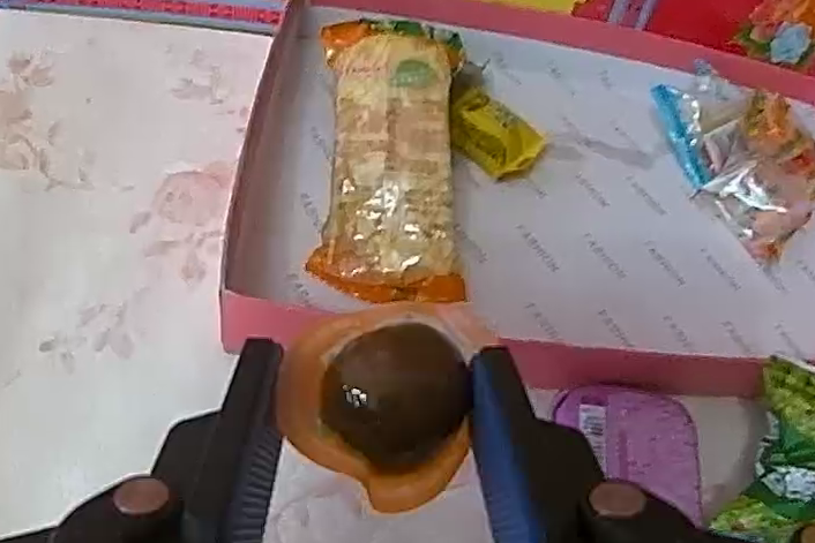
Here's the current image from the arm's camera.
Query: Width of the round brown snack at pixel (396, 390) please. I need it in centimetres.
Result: 2.3 cm
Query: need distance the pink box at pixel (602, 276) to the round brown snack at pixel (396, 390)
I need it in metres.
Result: 0.158 m
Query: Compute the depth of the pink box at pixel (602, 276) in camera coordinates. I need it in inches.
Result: 9.6 in
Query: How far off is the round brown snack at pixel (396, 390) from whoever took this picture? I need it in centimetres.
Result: 10.9 cm
